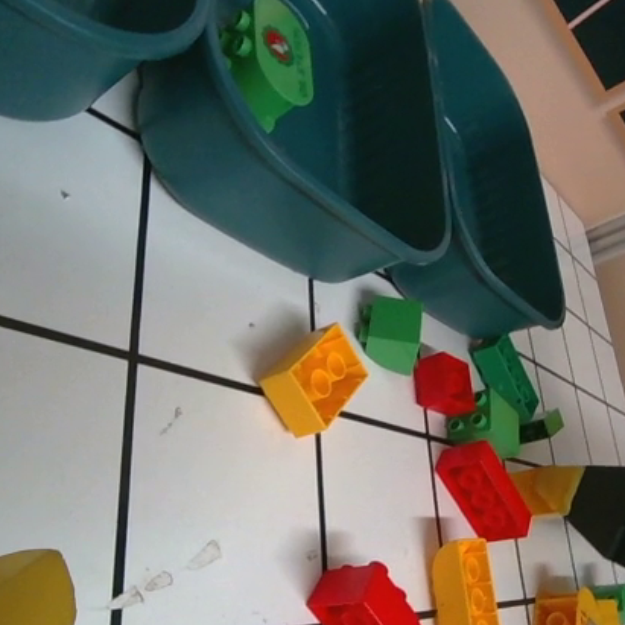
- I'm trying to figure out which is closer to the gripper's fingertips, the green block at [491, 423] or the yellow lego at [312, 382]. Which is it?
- The yellow lego.
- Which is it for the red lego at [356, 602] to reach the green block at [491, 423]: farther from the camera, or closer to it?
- Farther.
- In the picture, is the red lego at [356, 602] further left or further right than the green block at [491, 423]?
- Left.
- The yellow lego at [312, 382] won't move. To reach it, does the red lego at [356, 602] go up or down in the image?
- Up.
